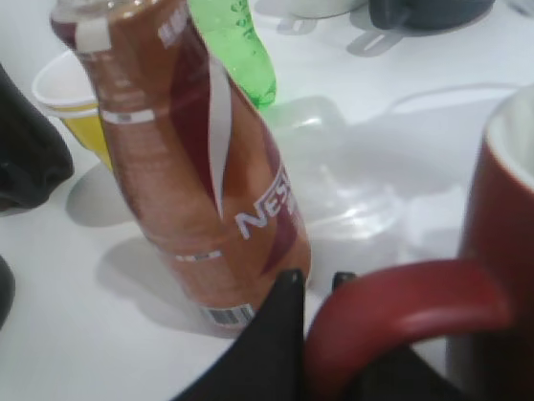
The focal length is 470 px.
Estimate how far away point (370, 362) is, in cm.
7.6
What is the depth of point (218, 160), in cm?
14.5
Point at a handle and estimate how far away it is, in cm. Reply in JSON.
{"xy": [405, 304], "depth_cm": 7.2}
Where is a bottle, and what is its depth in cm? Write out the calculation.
Position in the image: (198, 168)
Opposite edges: (111, 160), (242, 94)
Size in the image = √((242 − 111)² + (160 − 94)²) = 147 px
Physical size ≈ 4.6 cm
Depth = focal length × physical size ÷ size in the image = 470 × 4.6 ÷ 147 = 14.7 cm
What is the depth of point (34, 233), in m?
0.277
